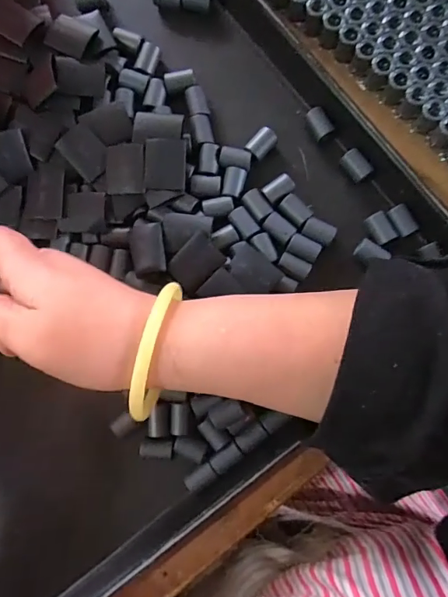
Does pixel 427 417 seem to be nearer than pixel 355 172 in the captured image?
Yes

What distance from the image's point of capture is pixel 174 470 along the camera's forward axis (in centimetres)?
28.4

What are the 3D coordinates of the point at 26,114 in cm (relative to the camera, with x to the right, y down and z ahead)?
(-12.8, -11.9, 28.9)

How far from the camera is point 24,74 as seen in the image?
300mm

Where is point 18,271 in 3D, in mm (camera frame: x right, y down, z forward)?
(-98, -13, 213)

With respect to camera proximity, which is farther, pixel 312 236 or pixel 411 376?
pixel 312 236

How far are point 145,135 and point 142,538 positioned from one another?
255 mm

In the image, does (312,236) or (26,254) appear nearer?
(26,254)

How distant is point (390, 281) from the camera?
21.8 centimetres

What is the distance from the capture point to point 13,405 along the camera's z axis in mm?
309

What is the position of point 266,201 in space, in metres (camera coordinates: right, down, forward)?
(0.027, -0.063, 0.290)

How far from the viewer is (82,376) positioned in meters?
0.20

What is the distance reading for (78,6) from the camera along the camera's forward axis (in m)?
0.31

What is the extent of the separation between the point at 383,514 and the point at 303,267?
0.837 ft

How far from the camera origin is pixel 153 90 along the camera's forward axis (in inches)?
11.85

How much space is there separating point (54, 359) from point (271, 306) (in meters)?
0.10

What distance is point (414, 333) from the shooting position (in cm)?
19.9

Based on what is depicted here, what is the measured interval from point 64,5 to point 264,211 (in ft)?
0.69

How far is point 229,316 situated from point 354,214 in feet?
0.46

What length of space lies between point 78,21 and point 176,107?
86 millimetres

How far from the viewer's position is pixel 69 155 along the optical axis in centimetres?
28.7

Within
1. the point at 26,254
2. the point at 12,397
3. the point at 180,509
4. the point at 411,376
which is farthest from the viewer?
the point at 12,397

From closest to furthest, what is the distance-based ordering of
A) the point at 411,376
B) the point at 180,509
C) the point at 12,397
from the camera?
the point at 411,376
the point at 180,509
the point at 12,397
